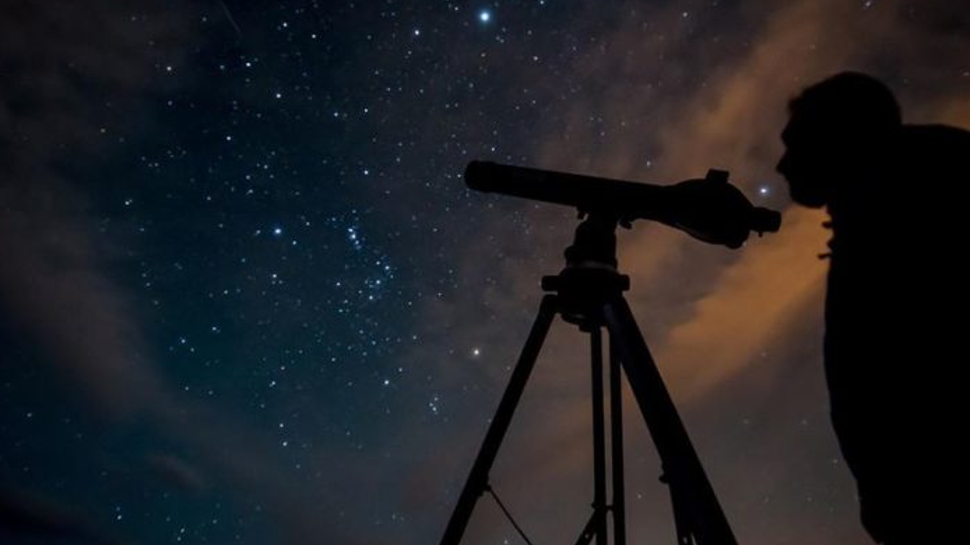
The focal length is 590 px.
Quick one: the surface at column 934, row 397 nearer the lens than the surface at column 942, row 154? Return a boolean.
True
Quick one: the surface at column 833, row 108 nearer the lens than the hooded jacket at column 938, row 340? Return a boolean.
False
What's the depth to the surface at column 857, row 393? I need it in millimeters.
Around 1016 mm.
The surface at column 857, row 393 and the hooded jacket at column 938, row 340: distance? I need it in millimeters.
Around 151 mm.
